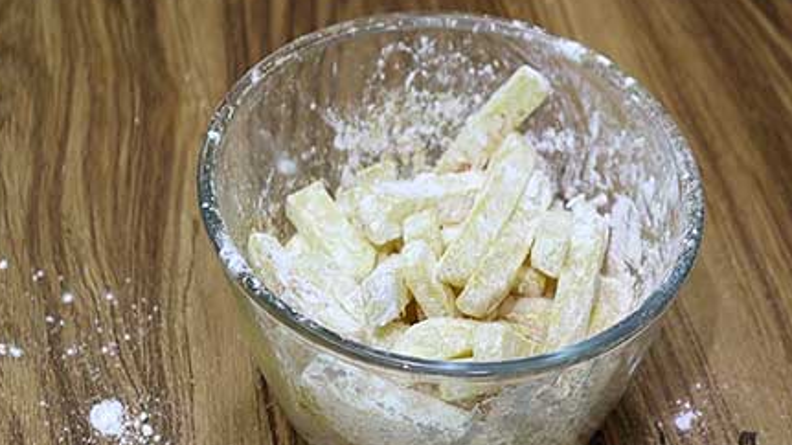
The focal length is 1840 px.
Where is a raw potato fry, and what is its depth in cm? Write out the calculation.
Position in the image: (377, 410)
Endpoints: (300, 383), (460, 438)
Size in pixels = √((460 - 300)² + (438 - 383)²) = 169 px
Real size ≈ 5.9 cm
Distance = focal length × real size / size in pixels = 1840 × 5.9 / 169 = 64.2 cm
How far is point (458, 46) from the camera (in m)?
0.797
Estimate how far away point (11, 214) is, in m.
0.780
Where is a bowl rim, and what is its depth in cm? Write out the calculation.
Position in the image: (429, 365)
Endpoints: (197, 166), (697, 243)
Size in pixels = √((697 - 197)² + (243 - 166)²) = 506 px
Real size ≈ 17.9 cm
Distance = focal length × real size / size in pixels = 1840 × 17.9 / 506 = 65.1 cm
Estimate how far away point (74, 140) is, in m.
0.819
